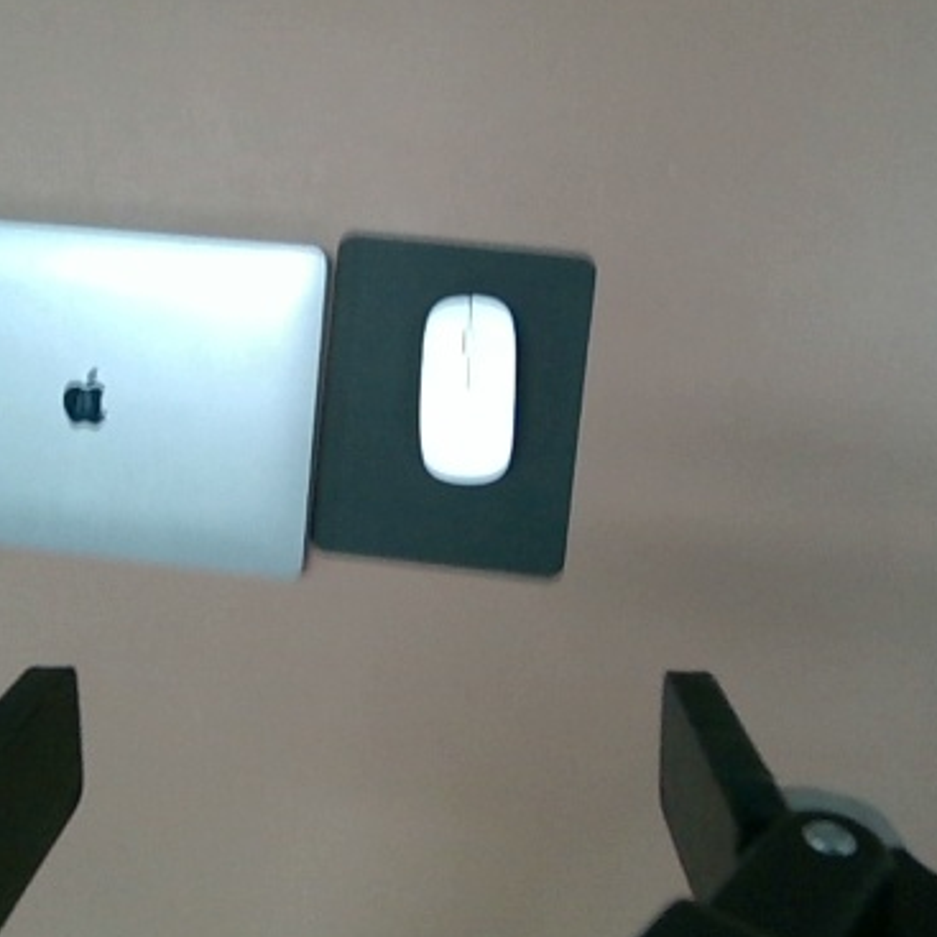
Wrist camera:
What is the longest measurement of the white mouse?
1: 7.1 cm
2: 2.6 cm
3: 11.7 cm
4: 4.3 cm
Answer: 3: 11.7 cm
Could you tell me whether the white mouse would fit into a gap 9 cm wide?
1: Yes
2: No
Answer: 1: Yes
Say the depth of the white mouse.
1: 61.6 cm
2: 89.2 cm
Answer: 1: 61.6 cm
